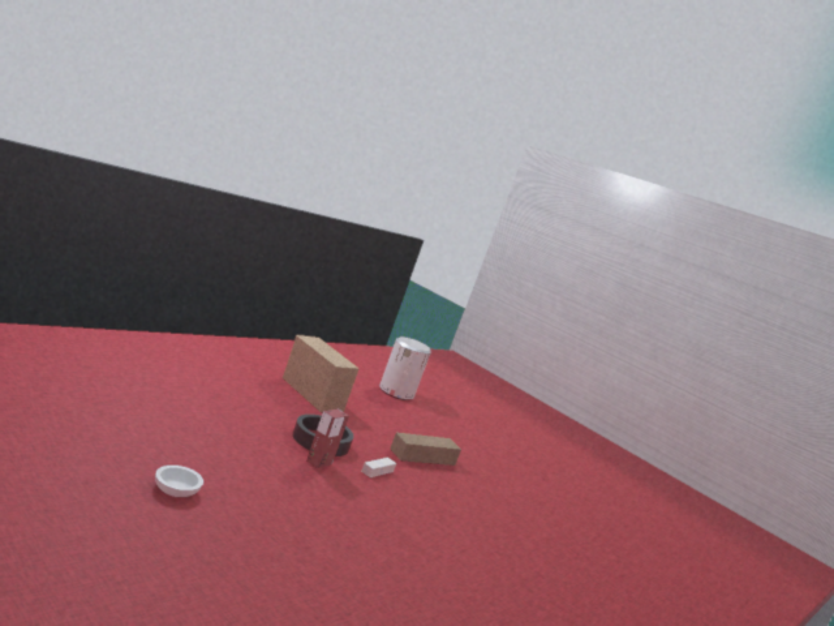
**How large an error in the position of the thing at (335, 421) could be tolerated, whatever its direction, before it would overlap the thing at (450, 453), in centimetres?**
14

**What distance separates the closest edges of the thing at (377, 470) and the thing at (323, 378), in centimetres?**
18

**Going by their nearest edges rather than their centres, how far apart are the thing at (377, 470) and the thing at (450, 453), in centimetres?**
5

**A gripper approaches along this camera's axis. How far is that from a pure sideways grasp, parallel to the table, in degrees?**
11

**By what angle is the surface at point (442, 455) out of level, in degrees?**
90

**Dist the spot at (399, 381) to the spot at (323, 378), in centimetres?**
23

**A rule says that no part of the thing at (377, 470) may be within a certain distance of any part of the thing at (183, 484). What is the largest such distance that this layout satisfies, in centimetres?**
27

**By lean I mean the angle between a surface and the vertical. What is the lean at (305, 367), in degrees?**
0

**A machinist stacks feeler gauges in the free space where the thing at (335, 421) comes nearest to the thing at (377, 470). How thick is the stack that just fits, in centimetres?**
5

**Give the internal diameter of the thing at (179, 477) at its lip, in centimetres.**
4

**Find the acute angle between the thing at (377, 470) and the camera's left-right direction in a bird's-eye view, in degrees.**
53

